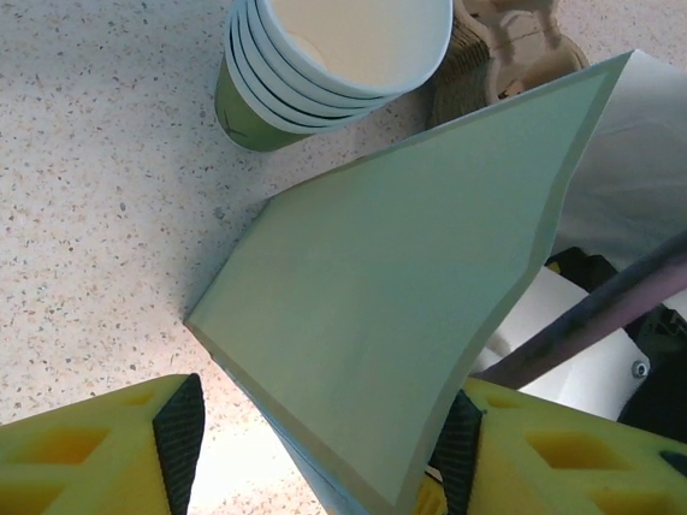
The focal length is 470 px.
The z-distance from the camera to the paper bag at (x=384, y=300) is 11.5 centimetres.
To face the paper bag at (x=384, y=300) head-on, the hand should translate 1.6 centimetres to the right and 0.4 centimetres up.
